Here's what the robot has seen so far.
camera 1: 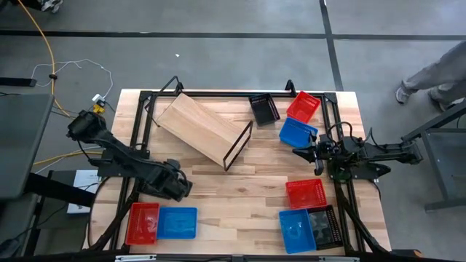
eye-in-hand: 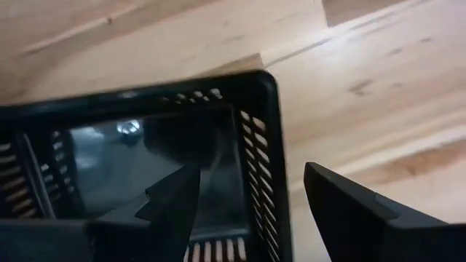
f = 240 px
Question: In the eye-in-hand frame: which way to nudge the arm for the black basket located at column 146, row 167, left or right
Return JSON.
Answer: {"value": "left"}

